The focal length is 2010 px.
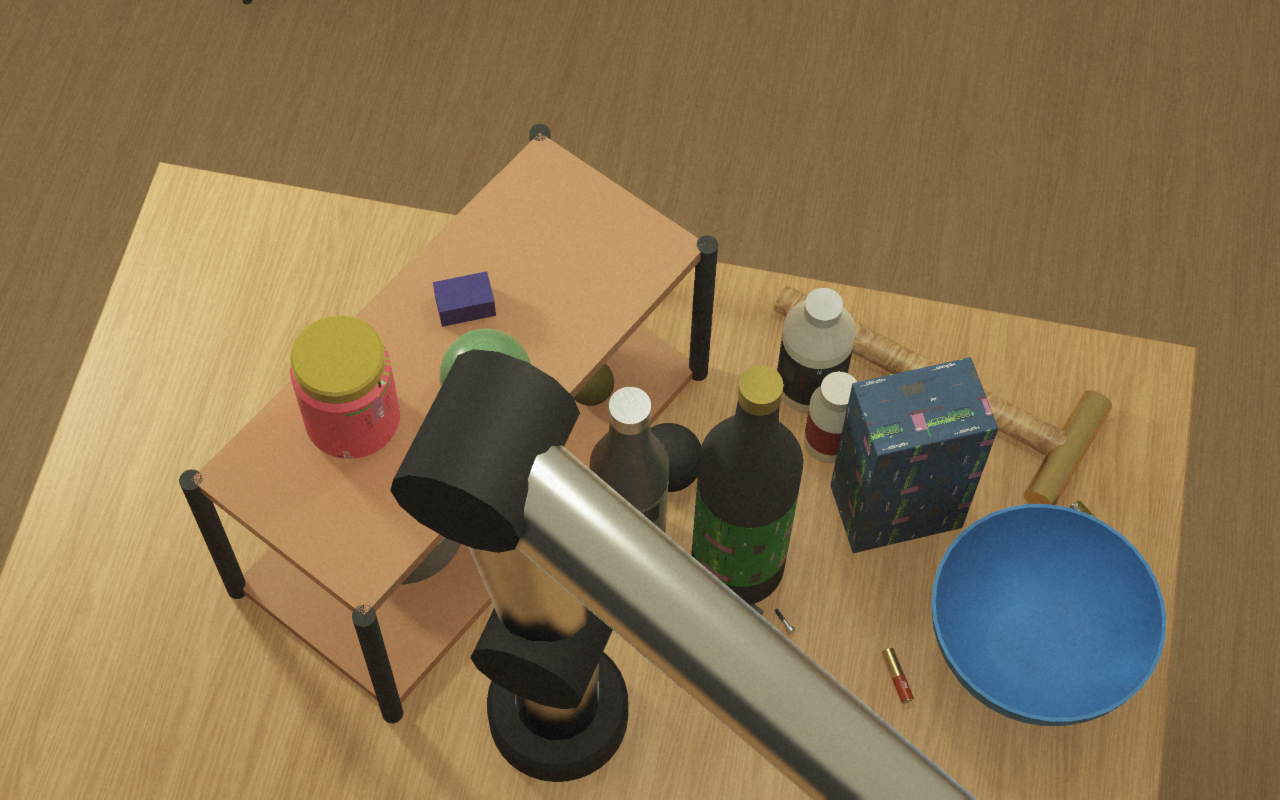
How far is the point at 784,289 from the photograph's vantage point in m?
1.720

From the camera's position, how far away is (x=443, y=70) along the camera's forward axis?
287.3cm

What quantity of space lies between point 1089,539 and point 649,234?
422 mm

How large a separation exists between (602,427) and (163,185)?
0.465 meters

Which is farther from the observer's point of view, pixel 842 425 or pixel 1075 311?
pixel 1075 311

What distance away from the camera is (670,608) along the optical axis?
115.8cm

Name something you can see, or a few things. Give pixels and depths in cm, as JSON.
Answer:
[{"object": "bottle", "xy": [748, 490], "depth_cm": 143.6}, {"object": "battery", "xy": [897, 675], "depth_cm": 157.2}]

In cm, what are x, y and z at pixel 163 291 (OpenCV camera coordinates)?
(-41.3, -9.4, 174.3)

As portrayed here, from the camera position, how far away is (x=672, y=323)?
1733 mm

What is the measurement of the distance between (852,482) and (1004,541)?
13.3cm

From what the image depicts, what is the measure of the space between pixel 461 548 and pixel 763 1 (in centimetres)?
152.9

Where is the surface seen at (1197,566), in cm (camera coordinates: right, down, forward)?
(69.8, 20.9, 252.0)

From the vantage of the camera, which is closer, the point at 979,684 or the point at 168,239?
the point at 979,684

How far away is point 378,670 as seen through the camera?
1458 millimetres

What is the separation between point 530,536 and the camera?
1.164m

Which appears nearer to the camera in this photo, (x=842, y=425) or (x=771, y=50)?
(x=842, y=425)

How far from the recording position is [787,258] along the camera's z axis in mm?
2729

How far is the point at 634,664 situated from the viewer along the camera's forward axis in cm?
158.6
